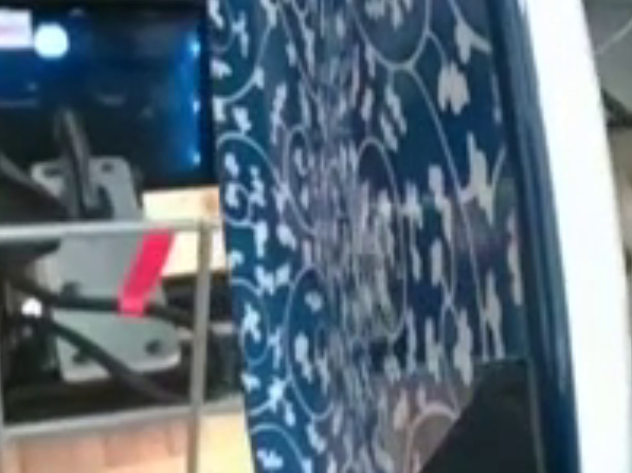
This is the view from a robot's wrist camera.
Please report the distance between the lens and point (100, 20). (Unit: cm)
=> ~192.8cm
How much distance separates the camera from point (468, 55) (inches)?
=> ~4.4in
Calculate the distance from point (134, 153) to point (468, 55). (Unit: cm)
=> ~198.5cm
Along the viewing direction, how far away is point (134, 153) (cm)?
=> ~206.3cm
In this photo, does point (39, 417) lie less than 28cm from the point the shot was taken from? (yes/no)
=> No
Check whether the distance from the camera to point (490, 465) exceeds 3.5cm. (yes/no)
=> Yes
